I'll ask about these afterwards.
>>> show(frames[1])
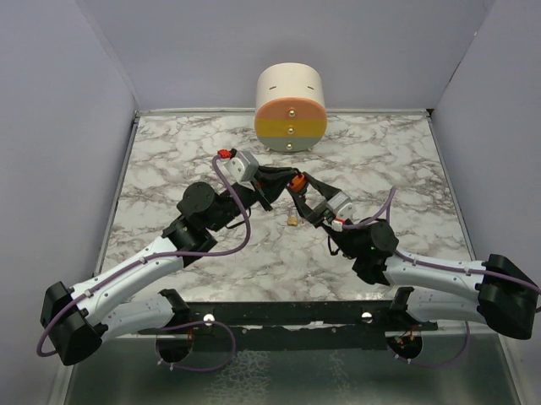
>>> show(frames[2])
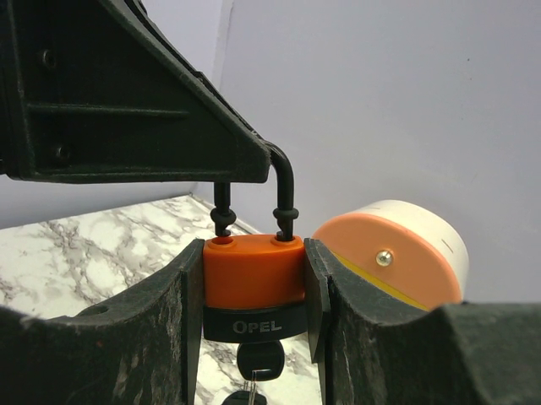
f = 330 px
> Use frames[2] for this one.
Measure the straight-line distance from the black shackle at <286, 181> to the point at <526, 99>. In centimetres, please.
56.1 cm
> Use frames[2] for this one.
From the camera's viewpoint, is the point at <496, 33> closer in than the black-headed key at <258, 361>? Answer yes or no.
no
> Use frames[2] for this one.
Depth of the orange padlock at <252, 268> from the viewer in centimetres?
13.0 cm
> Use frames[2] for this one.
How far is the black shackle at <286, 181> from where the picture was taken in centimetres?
13.2 cm
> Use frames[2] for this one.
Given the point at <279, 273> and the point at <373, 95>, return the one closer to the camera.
the point at <279, 273>
